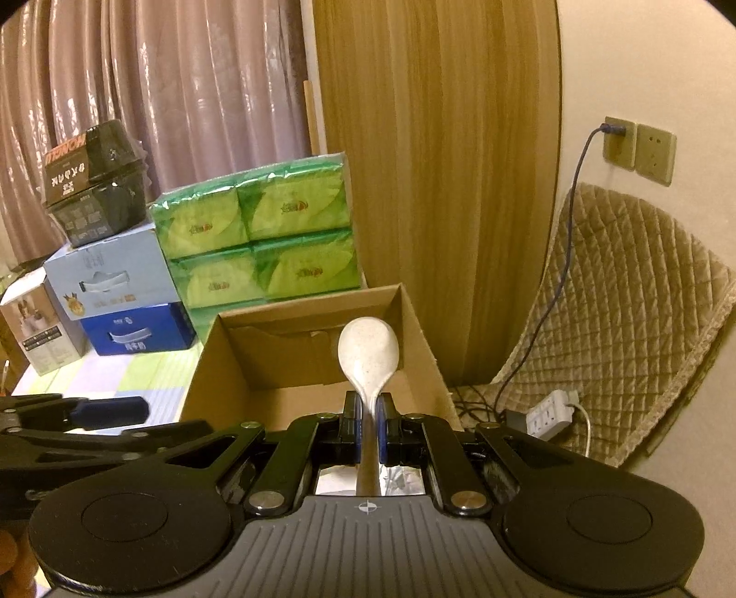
What's the as-the-crow-flies distance from point (557, 217) to point (398, 255)?
1. 22 in 2. 10 in 3. 15 in
3
Is the camera closer to point (398, 255) than to point (444, 531)?
1. Yes 2. No
2
Depth ordering question: point (267, 420) in front of point (521, 422) relative to the camera?
1. Yes 2. No
1
Tell me how far into the scene point (520, 186) sits, measured from the camera.
1. 15 in 2. 8 in 3. 45 in 4. 26 in
4
For this image, determine the depth of point (259, 263).
1. 17 in 2. 33 in
1
